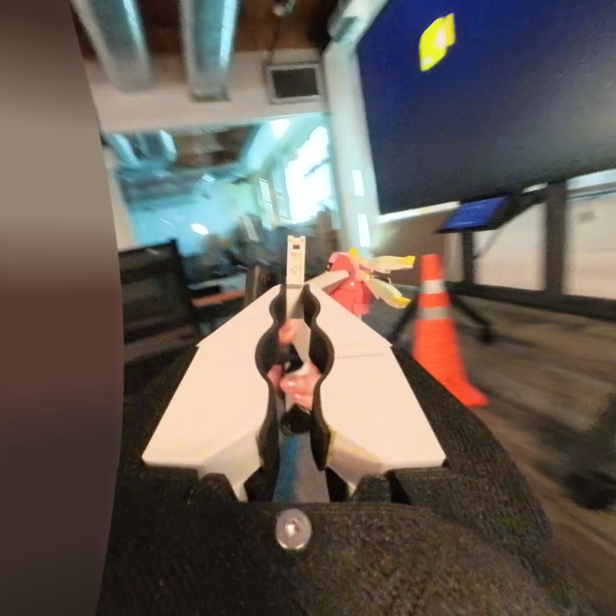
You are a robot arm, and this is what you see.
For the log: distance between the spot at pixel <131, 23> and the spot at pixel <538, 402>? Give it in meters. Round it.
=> 3.63 meters
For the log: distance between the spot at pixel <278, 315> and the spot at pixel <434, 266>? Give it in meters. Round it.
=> 1.38 meters
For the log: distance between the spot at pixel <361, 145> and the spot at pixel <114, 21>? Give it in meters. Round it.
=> 2.46 meters
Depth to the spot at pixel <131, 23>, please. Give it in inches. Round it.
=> 93 inches
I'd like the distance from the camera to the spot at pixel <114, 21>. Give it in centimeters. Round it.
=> 230 centimeters
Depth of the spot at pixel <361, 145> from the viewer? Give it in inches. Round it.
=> 143 inches
